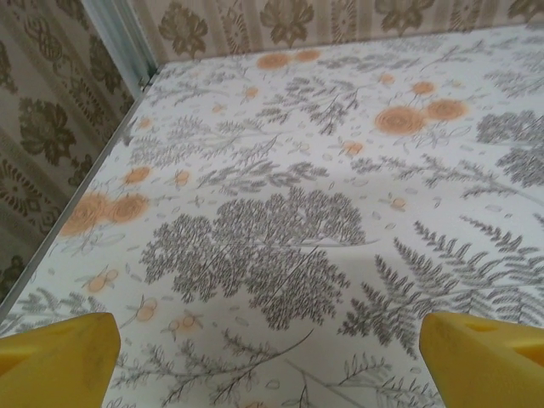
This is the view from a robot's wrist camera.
depth from camera for the point at (x=386, y=321)
Measure in cm. Roughly is fine. Format: JSON
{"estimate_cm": 18}
Depth estimate for the point at (x=284, y=61), please. Measure in cm. Roughly is fine. Format: JSON
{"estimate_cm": 39}
distance the point at (x=386, y=321) and the point at (x=252, y=79)
Measure in cm. Roughly is fine. Format: JSON
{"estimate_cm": 29}
How much more distant from the viewpoint is the point at (x=252, y=79) than the point at (x=13, y=332)? Measure in cm. Roughly is fine. Format: JSON
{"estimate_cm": 16}
Distance of the point at (x=235, y=300) from the lens? Measure in cm. Roughly is fine. Format: JSON
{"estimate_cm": 20}
